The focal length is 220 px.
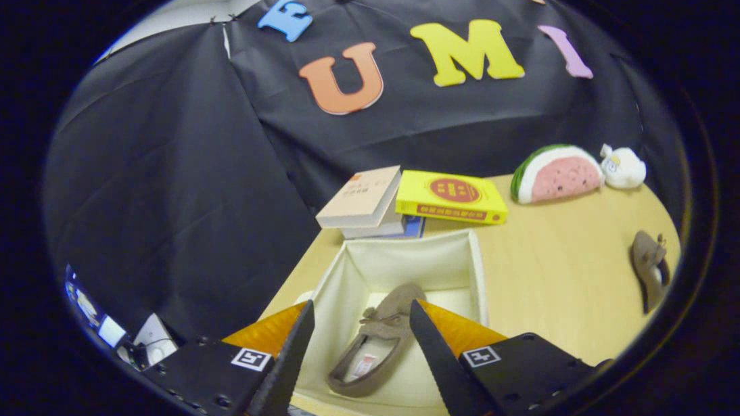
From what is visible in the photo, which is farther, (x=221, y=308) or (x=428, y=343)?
(x=221, y=308)

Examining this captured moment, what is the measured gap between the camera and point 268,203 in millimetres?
890

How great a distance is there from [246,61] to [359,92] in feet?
2.044

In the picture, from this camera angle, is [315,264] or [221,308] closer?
[315,264]

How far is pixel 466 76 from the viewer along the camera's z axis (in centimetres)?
57.3

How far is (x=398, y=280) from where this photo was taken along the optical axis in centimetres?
33.2

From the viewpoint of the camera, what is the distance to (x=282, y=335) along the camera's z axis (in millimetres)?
88

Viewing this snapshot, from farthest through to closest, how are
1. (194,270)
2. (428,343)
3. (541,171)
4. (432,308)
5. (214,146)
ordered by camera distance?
(214,146) > (194,270) > (541,171) > (432,308) > (428,343)

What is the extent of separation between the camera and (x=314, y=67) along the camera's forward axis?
27.30 inches

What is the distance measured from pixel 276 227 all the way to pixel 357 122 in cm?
62.4

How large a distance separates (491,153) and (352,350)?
81.2 cm

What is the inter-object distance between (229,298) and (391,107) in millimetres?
1098

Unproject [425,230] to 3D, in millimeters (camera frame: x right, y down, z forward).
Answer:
(141, 65, 538)

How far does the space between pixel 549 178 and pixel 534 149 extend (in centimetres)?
33.2

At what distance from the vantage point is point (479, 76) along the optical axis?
0.554 m

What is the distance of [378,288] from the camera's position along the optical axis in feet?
1.162

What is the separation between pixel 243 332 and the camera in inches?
3.24

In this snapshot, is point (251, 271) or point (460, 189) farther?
point (251, 271)

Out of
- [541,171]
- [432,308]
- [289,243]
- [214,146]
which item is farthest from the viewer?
[289,243]

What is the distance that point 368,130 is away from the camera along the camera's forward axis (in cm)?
80.3

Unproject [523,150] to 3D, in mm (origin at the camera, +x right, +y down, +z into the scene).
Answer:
(584, -250, 649)

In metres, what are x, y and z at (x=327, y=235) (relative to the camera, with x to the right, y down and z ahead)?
(-0.134, 0.099, 0.669)

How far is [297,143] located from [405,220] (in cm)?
65.0
